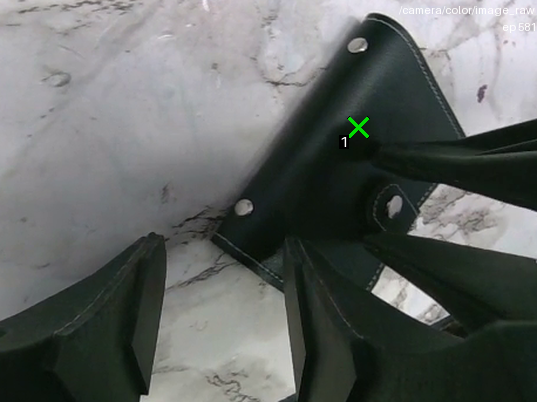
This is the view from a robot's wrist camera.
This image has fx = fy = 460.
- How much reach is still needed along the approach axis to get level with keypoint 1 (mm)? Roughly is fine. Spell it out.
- Forty-four millimetres
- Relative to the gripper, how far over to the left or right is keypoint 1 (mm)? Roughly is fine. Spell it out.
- Right forty-nine millimetres
